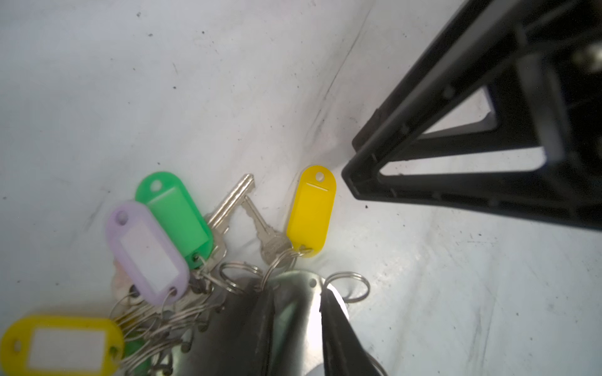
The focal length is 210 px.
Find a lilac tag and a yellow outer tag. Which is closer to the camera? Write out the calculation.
Lilac tag: pixel (147, 255), depth ~ 9.5 cm
Yellow outer tag: pixel (316, 191), depth ~ 12.0 cm
Comparison: 9.5 < 12.0
Closer: lilac tag
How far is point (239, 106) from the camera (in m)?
0.123
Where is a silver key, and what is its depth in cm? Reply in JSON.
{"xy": [274, 240], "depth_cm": 11.3}
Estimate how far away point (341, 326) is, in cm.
7.1
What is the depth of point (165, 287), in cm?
9.4
